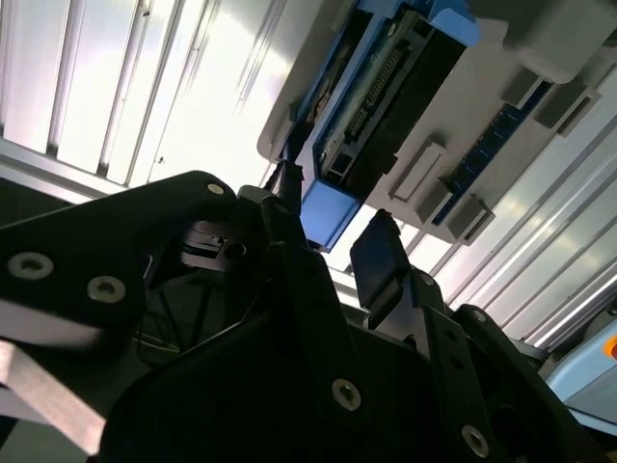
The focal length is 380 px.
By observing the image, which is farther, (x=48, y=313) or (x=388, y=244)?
(x=388, y=244)

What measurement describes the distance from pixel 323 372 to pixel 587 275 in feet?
1.44

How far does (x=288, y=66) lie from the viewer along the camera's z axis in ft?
0.91

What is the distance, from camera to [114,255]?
0.244 ft

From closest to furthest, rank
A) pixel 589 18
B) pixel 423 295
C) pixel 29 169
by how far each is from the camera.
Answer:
pixel 423 295 < pixel 589 18 < pixel 29 169

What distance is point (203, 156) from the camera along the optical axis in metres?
0.31

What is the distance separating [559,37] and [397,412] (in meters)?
0.14

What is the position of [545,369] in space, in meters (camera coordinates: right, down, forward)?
(0.275, 0.163, 0.436)

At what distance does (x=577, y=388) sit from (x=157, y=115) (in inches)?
20.48

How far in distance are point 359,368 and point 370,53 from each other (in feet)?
0.43

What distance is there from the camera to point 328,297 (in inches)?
3.42

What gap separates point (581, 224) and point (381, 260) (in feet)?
1.06

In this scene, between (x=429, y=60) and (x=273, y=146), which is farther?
(x=273, y=146)

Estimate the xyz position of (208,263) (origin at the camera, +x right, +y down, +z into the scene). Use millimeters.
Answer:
(-28, 10, 107)

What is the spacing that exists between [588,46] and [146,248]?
0.551 ft

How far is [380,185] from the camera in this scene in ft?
1.06

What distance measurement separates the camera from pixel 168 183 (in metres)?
0.10

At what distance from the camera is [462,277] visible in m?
0.39

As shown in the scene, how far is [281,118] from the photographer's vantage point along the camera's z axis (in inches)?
11.47

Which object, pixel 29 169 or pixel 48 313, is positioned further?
pixel 29 169

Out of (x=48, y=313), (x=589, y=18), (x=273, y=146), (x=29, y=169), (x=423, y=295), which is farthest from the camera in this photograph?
(x=29, y=169)

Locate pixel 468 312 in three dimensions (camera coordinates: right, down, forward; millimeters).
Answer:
(51, 26, 120)

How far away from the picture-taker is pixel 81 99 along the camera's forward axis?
0.28m
